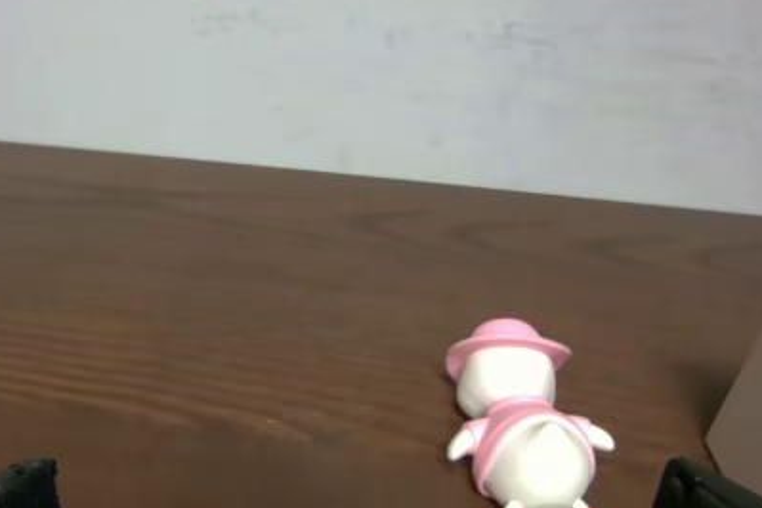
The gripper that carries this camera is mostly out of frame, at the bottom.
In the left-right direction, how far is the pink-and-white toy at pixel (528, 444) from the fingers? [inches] Right: 3.1 inches
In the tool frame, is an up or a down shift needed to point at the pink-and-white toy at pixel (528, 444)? Down
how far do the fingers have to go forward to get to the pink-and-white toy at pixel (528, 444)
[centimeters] 14.0 centimeters
